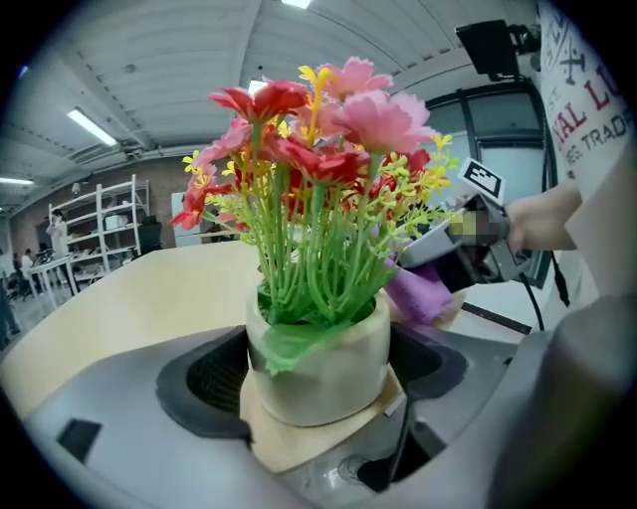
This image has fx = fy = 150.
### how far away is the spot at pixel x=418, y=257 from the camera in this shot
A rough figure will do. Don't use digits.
Five inches

